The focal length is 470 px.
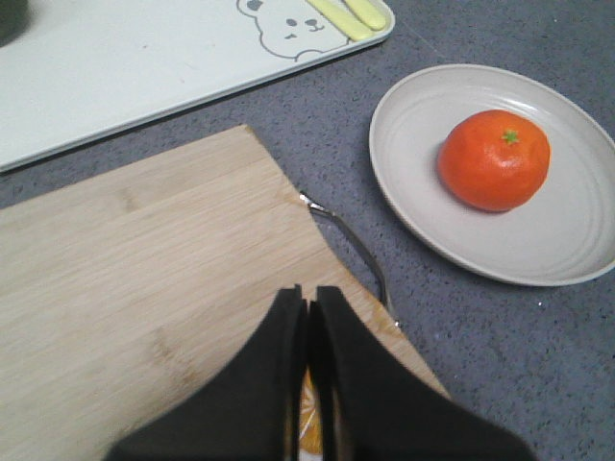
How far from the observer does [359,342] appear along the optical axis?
0.090 m

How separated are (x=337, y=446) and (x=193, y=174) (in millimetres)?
250

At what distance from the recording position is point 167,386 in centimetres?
23.9

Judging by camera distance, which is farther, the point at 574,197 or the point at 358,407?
the point at 574,197

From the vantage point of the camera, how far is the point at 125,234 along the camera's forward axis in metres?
0.279

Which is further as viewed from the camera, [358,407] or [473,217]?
[473,217]

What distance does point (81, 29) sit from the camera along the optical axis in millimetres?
383

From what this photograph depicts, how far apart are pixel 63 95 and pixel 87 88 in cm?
1.7

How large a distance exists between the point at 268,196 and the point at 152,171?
0.076 meters

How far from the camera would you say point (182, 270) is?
0.272m

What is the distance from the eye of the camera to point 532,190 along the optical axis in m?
0.319

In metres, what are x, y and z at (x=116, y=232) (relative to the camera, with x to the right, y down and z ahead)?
(-0.113, 0.014, 0.279)

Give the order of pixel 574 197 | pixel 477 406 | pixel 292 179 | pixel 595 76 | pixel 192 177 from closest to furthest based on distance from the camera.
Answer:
pixel 477 406 < pixel 192 177 < pixel 292 179 < pixel 574 197 < pixel 595 76

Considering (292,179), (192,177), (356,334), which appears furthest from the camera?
(292,179)

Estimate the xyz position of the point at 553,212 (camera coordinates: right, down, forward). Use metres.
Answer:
(0.183, 0.003, 0.354)

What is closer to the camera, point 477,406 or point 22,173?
point 477,406

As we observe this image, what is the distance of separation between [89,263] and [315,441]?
15.8 centimetres

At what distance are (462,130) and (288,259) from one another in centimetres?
15.1

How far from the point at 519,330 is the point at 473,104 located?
0.635 feet

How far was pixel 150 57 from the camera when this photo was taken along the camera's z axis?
37.7cm

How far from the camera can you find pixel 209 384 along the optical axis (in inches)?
2.96

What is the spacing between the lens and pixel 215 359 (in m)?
0.249

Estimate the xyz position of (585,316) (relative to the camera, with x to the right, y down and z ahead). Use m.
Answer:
(0.182, 0.071, 0.312)
